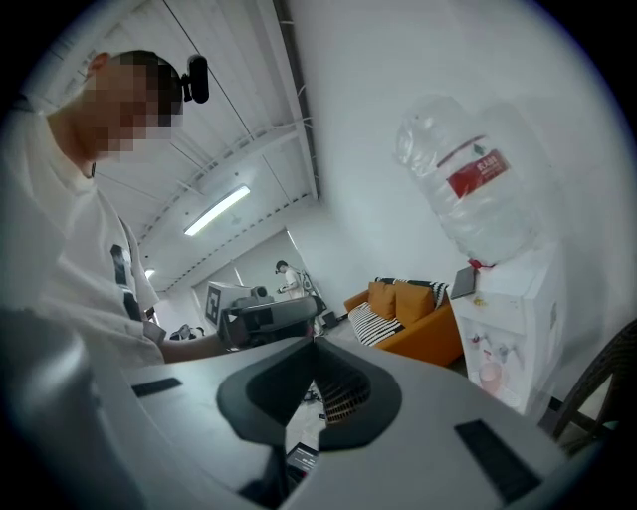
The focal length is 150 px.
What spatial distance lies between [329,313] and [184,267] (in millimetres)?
3787

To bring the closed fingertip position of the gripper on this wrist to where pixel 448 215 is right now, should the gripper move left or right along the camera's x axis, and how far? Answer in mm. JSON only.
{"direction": "right", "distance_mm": 366}

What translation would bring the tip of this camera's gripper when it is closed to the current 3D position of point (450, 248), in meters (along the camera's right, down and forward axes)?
(0.759, -0.124, 0.563)

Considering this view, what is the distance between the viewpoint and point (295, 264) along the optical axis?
3372 millimetres

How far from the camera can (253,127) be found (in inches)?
52.43

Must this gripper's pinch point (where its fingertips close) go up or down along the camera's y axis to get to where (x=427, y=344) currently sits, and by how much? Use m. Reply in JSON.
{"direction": "down", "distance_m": 0.453}

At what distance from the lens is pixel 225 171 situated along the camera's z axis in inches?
60.83

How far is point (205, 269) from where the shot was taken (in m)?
3.473

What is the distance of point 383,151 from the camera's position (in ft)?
2.598

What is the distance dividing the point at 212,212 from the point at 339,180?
176.0cm

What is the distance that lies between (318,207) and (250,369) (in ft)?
11.332

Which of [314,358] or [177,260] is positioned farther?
[177,260]

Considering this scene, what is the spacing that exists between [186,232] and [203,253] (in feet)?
5.685

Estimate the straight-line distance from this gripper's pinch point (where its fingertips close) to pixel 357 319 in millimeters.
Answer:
1931

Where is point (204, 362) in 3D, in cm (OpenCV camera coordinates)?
(-5.5, 5.0, 5.6)

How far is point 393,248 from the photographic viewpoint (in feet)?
4.467

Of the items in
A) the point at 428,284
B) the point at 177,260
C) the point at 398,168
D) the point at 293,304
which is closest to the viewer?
the point at 293,304

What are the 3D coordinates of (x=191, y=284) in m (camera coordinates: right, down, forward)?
(-3.424, 0.641, 3.446)

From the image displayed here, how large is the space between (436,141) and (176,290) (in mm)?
5463

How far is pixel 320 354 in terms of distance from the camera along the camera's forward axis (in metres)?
0.096

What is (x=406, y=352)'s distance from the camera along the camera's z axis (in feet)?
2.408

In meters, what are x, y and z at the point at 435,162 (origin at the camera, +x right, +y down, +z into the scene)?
(0.296, -0.243, 0.273)

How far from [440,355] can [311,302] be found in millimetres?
1120

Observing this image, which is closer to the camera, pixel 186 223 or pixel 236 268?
pixel 186 223

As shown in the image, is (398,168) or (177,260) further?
(177,260)

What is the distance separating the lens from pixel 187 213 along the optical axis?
1.871 metres

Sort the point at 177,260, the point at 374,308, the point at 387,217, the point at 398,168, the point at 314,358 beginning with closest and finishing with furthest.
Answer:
the point at 314,358 < the point at 398,168 < the point at 387,217 < the point at 374,308 < the point at 177,260
